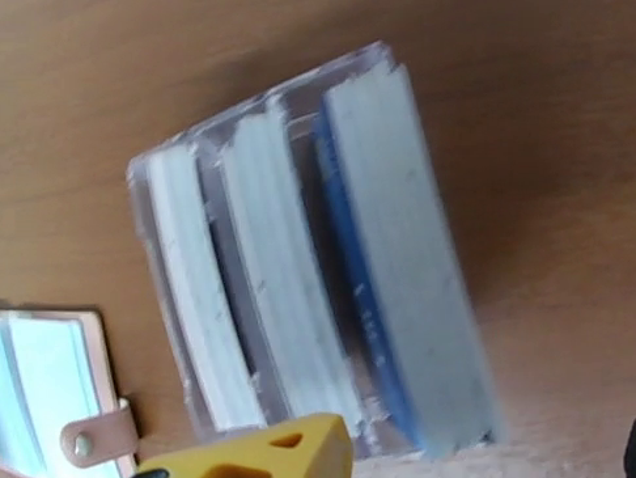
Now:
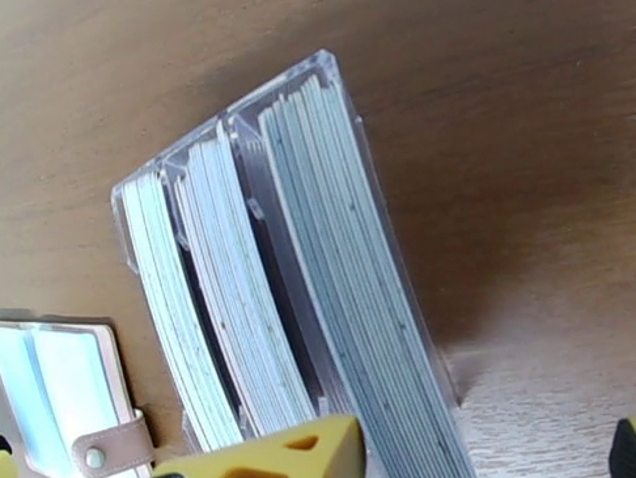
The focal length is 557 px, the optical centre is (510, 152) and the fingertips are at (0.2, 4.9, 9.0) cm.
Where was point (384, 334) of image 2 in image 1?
[431, 288]
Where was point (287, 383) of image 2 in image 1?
[322, 340]
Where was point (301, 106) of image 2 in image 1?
[370, 85]
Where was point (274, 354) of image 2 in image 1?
[311, 313]
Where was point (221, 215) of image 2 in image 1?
[267, 183]
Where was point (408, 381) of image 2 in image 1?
[451, 330]
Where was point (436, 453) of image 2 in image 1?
[470, 394]
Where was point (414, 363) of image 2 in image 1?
[457, 313]
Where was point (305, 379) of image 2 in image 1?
[343, 335]
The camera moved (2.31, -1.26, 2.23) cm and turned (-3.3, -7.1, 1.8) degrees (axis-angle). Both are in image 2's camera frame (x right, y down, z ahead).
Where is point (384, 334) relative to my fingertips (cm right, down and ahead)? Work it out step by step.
In image 1: (431, 288)
Lens distortion: small
Without the rotation = (431, 288) rotated by (3.3, 7.1, -1.8) degrees = (505, 255)
Shift in x = 505 - 384 = 121 px
Pixels from centre = 505 - 510 = -5 px
Depth = (focal length × move right - pixels from centre × move ahead) / shift = (557 × 2.31 - (-5) × 2.23) / 121 = (1286.67 - (-11.15)) / 121 = 1297.82 / 121 = 10.7 cm
Right of the camera ≈ -2.6 cm
Down from the camera ≈ 3.7 cm
Offset = (right, down, depth) - fingertips = (-2.6, 3.7, 10.7) - (0.2, 4.9, 9.0) = (-2.8, -1.2, 1.7) cm
Would the fingertips close on that exact spot? no
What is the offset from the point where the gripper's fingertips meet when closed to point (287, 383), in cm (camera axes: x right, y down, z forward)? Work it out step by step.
In image 1: (322, 340)
Lens distortion: too large to triangulate
Depth by eye ≈ 11.2 cm
Right of the camera ≈ -5.2 cm
Down from the camera ≈ 5.3 cm
Offset = (right, down, depth) - fingertips = (-5.2, 5.3, 11.2) - (0.2, 4.9, 9.0) = (-5.4, 0.4, 2.2) cm
Would the fingertips close on that exact spot? no
